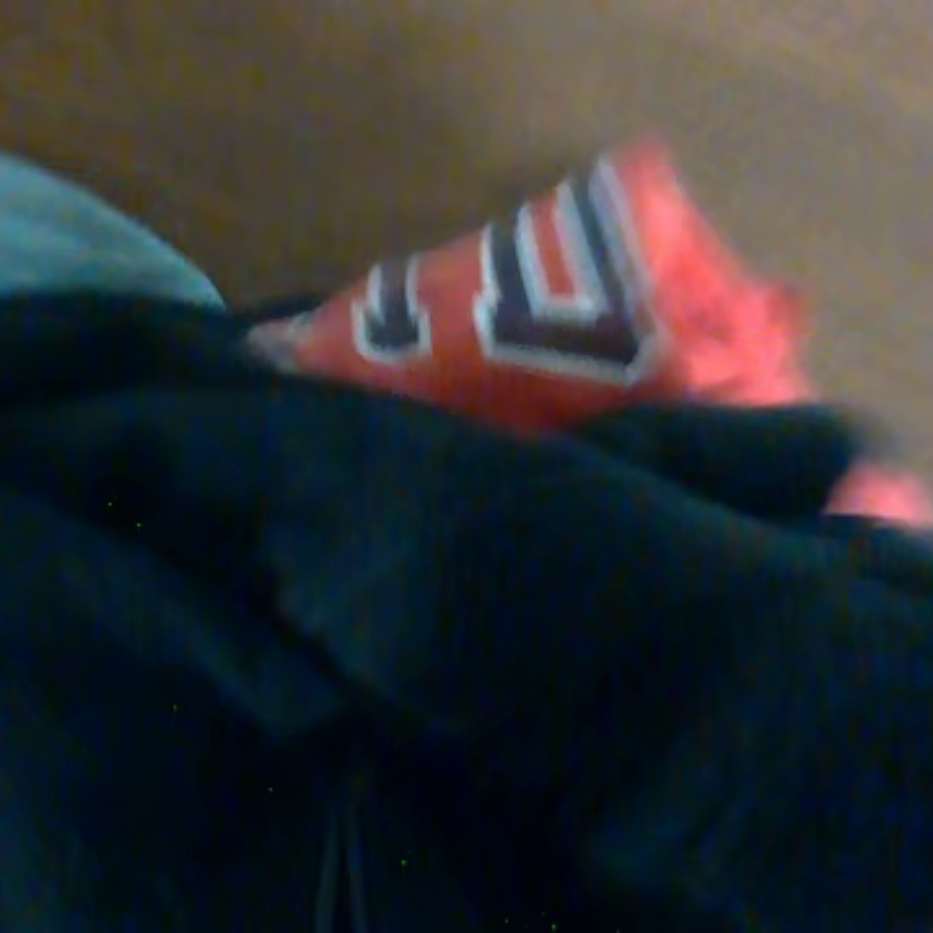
Which way, and how far, should the hand shift sideways to be centered on the dark garment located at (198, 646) (m)?
0.017m left
For alignment with the dark garment, how much vertical motion in the tool frame does the gripper need (m)?
0.011m up
How far in front of the tool tip does the dark garment sit along the approach axis, ignoring sideways offset (m)?
0.007m
